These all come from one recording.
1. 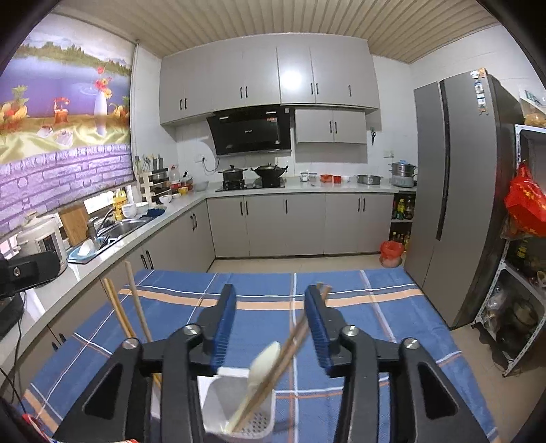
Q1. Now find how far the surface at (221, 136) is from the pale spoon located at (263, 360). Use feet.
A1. They're about 7.8 ft apart.

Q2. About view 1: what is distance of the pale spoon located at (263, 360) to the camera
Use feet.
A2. Roughly 0.6 ft.

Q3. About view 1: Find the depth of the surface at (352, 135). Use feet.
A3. Looks like 6.4 ft.

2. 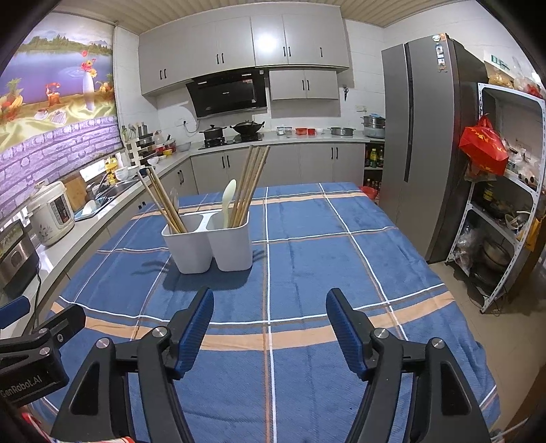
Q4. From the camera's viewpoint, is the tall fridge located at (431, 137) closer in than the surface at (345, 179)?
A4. Yes

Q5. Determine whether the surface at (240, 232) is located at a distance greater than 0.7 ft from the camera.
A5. Yes

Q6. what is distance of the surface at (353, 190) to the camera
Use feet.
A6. 2.1 ft or so.

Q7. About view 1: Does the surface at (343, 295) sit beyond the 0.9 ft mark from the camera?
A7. Yes

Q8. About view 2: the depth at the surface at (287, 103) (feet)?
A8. Maybe 7.3 ft.

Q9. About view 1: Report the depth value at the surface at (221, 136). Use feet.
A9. Roughly 7.0 ft.

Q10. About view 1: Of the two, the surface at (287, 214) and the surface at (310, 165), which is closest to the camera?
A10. The surface at (287, 214) sits closer.

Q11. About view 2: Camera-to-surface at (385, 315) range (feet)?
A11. Estimated at 0.8 ft.

